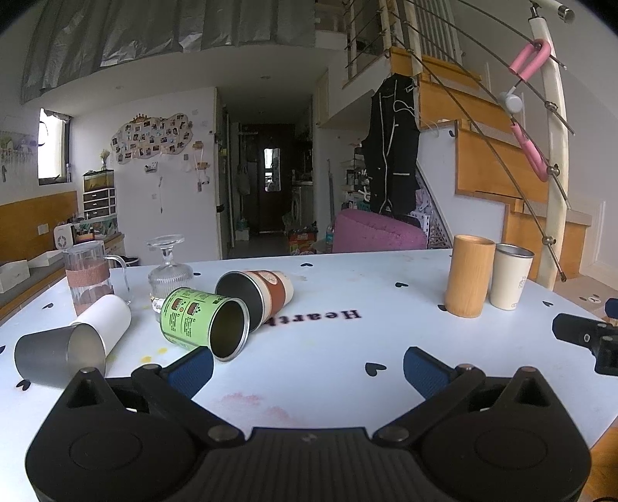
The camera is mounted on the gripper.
viewer distance to the spot at pixel (313, 101) - 2.58 m.
depth at the spot at pixel (134, 151) - 2.21 m.
distance camera to the spot at pixel (380, 75) - 1.09 m.
the spot at pixel (497, 211) range from camera - 0.62 m.
viewer distance to the spot at pixel (236, 116) - 3.38 m.
farther from lens, the spot at pixel (334, 308) or the spot at pixel (326, 127) - The spot at pixel (326, 127).
distance between the spot at pixel (326, 127) and the spot at pixel (334, 308) - 2.41 m.
